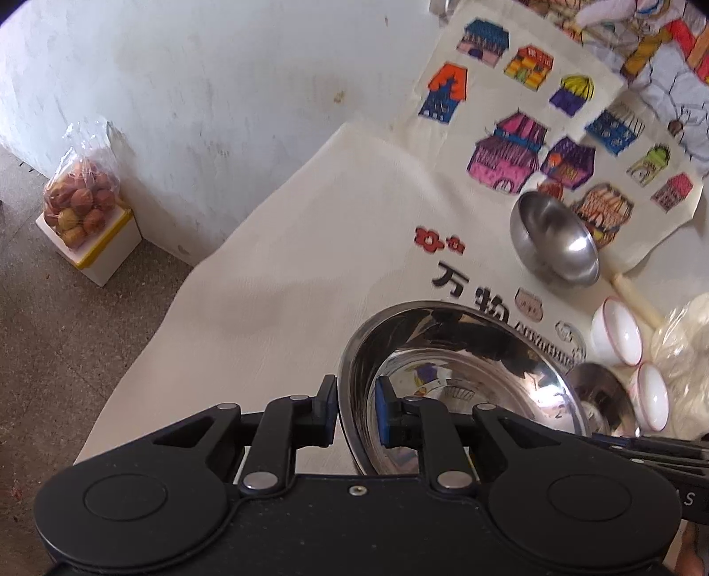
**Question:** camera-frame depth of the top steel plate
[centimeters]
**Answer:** 19.5cm.

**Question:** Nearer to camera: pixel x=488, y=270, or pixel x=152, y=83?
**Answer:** Pixel x=488, y=270.

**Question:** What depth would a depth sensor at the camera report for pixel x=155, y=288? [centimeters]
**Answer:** 86.4cm.

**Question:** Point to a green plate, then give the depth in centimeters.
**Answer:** Green plate not visible.

